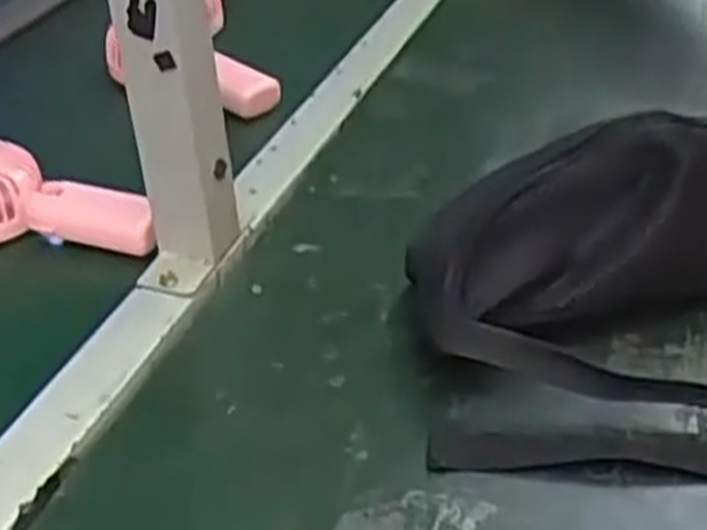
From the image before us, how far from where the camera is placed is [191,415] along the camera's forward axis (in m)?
0.535

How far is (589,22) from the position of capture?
3.264 feet

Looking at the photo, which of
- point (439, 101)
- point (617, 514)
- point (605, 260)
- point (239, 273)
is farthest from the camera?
point (439, 101)

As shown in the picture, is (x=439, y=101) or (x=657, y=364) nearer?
(x=657, y=364)

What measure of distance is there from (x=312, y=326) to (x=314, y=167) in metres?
0.182

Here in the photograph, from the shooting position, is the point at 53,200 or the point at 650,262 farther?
the point at 53,200

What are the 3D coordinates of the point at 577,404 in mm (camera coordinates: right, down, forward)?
(114, 71, 511)

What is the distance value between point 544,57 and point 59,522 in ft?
2.148

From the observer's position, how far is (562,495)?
47.8 cm

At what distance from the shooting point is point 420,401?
0.534 m

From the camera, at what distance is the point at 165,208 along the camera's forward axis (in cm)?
61.8

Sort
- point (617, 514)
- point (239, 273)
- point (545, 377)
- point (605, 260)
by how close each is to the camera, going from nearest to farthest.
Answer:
point (617, 514) < point (545, 377) < point (605, 260) < point (239, 273)

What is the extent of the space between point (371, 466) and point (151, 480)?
4.32 inches

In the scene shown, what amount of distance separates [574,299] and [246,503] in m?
0.206

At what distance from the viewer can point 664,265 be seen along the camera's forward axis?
57.8 centimetres

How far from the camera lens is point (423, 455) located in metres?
0.501

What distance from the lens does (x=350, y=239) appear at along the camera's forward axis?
0.663m

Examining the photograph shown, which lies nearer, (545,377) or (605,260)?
(545,377)

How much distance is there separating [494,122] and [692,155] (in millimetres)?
271

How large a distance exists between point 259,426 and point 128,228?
0.647ft

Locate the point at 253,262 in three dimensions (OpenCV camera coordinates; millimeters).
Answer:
(-64, -1, 647)

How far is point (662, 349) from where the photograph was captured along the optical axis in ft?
1.820

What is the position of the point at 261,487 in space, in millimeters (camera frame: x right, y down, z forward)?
(-46, 110, 501)
